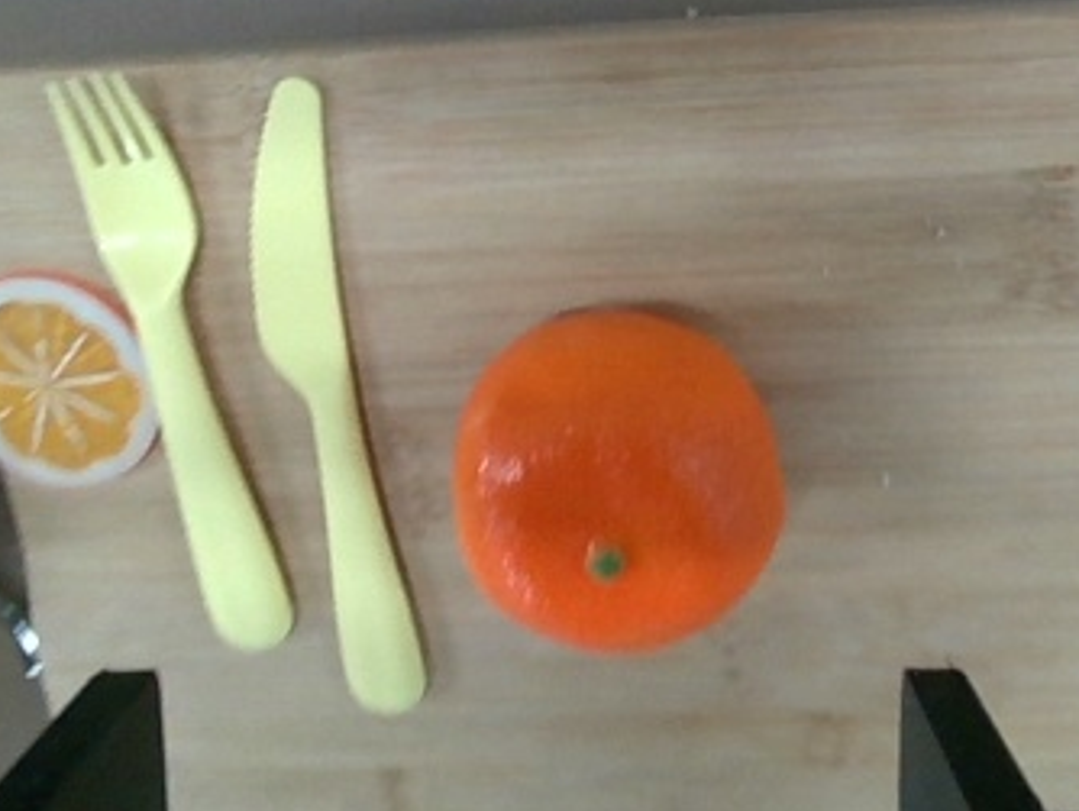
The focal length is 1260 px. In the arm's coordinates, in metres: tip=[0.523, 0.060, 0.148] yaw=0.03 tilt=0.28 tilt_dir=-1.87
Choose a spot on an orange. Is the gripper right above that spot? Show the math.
Orange: at (615, 453)
Where the gripper would land: (626, 271)
Error right in the image ≈ 0.001 m
Error up in the image ≈ -0.019 m
Image right, in the arm's axes = (cos(yaw), sin(yaw)) = (cos(0.03), sin(0.03)) = (1.000, 0.030)
Image up, in the arm's axes = (-sin(yaw), cos(yaw)) = (-0.030, 1.000)
Move = error right × image right + error up × image up = 0.001 × (1.000, 0.030) + (-0.019) × (-0.030, 1.000) = (0.002, -0.019) m
Target = tip + move = (0.523, 0.060) + (0.002, -0.019) = (0.525, 0.041) m
Distance to move = √(0.002² + (-0.019)²) = 0.019 m
Lined up (within 0.02 m)? 0.019 < 0.02, so yes
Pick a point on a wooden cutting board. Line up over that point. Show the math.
Wooden cutting board: at (986, 240)
Where the gripper would land: (626, 271)
Error right in the image ≈ 0.084 m
Error up in the image ≈ 0.008 m
Image right, in the arm's axes = (cos(yaw), sin(yaw)) = (cos(0.03), sin(0.03)) = (1.000, 0.030)
Image up, in the arm's axes = (-sin(yaw), cos(yaw)) = (-0.030, 1.000)
Move = error right × image right + error up × image up = 0.084 × (1.000, 0.030) + 0.008 × (-0.030, 1.000) = (0.084, 0.011) m
Target = tip + move = (0.523, 0.060) + (0.084, 0.011) = (0.607, 0.071) m
Distance to move = √(0.084² + 0.011²) = 0.085 m
Already lined up (within 0.02 m)? 0.085 ≥ 0.02, so no
